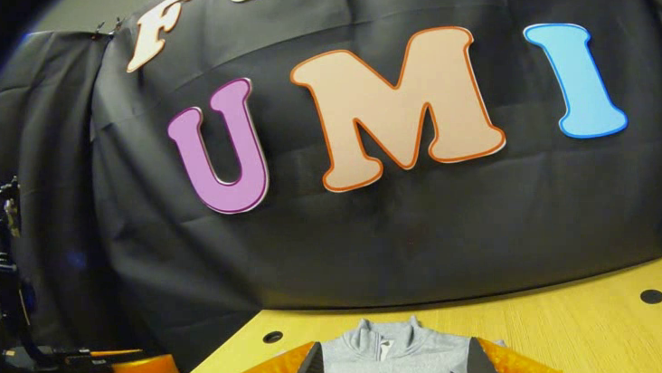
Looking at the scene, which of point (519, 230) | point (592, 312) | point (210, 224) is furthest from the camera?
point (210, 224)

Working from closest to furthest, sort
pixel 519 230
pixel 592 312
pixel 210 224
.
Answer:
pixel 592 312 < pixel 519 230 < pixel 210 224

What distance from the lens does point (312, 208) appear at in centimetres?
59.8

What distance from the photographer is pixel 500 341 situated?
352mm

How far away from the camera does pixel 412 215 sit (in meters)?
0.549

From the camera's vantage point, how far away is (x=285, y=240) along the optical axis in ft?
2.062

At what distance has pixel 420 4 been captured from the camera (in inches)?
20.11

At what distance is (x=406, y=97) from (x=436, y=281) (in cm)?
42.5

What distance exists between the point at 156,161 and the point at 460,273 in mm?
750

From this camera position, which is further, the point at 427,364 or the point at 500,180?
the point at 500,180

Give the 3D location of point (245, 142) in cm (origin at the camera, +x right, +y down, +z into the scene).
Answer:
(-17.7, -10.4, 57.6)

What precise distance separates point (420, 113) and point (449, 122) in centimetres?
5.6

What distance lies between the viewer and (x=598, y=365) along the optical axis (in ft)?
0.643

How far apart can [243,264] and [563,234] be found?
722mm

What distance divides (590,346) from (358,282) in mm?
492

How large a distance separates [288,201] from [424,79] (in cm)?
39.0

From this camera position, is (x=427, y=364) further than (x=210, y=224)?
No

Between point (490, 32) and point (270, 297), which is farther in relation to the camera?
point (270, 297)

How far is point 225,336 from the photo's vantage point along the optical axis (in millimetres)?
709

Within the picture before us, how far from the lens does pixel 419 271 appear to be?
0.554 meters

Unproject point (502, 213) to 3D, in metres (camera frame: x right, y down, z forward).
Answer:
(0.324, 0.051, 0.482)

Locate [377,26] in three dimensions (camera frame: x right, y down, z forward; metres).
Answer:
(0.076, -0.392, 0.533)

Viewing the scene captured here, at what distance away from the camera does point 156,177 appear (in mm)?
628
